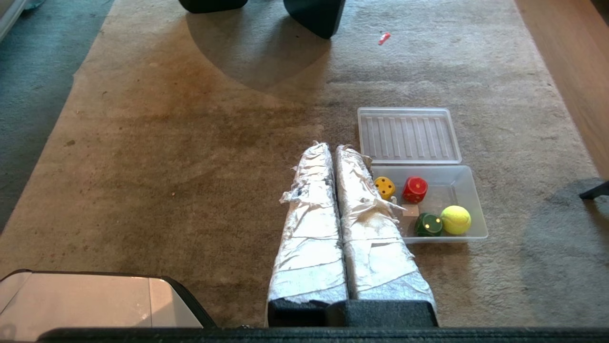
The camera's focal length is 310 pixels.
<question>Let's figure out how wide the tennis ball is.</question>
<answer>Around 6.3 cm</answer>
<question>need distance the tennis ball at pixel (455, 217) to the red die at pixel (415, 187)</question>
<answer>Around 11.2 cm</answer>
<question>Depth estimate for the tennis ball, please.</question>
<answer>Around 71.1 cm</answer>
